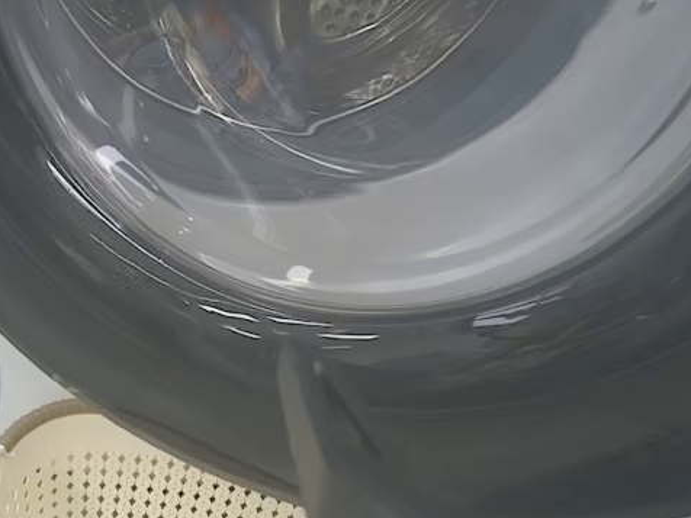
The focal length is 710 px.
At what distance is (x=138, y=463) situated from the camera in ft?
1.68

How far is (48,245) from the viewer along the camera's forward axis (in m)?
0.35

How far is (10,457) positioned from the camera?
0.44 metres

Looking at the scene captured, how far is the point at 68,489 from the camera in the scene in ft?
1.66
